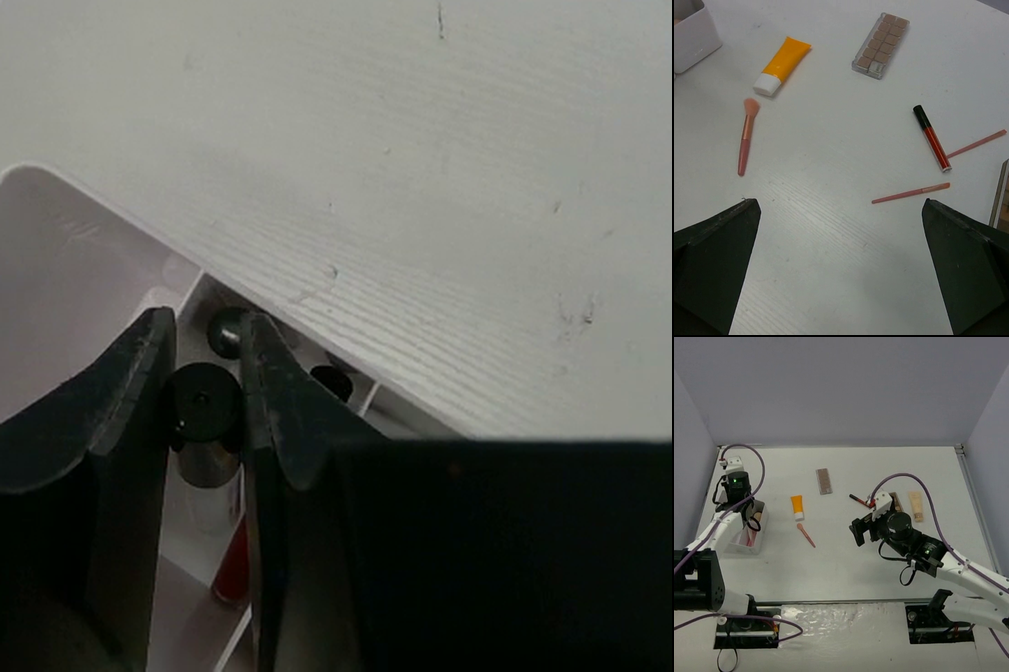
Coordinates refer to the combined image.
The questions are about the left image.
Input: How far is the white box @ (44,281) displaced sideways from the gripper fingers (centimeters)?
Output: left: 4.8 centimeters
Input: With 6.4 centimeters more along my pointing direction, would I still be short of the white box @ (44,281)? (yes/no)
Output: no
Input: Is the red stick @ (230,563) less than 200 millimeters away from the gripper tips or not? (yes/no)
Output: yes
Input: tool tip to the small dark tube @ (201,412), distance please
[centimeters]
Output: 3.0 centimeters
